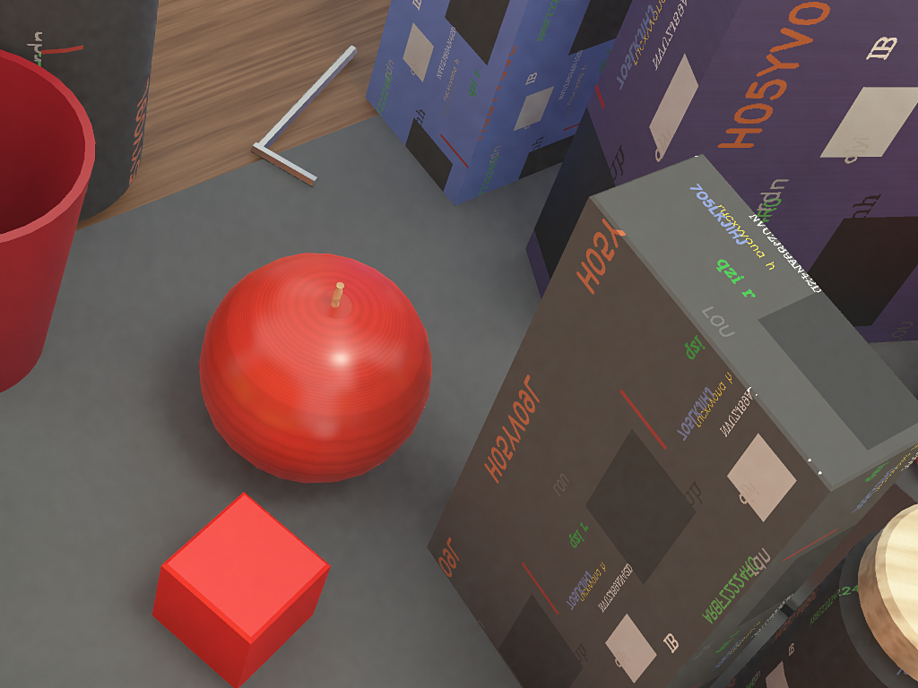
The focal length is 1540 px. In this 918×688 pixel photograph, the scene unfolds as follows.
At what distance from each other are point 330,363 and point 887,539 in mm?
176

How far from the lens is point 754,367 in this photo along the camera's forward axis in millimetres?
366

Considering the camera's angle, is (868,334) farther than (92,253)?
Yes

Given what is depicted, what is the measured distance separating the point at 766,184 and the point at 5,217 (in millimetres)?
261

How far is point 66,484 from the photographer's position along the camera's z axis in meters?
0.514

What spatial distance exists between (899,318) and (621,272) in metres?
0.277

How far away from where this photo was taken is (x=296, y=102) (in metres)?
0.638

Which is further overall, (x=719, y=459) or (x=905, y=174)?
(x=905, y=174)

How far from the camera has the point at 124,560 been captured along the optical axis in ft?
1.651

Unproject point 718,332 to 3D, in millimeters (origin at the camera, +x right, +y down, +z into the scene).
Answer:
(62, -3, 369)

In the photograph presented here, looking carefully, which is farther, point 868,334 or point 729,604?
point 868,334

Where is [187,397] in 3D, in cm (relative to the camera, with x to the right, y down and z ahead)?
(-9.6, 1.9, 54.5)

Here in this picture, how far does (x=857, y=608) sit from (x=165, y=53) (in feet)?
1.213

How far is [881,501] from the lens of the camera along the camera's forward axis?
1.909 feet

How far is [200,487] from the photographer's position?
0.526 m

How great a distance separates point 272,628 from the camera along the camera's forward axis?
0.468 metres

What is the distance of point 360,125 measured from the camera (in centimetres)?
64.3
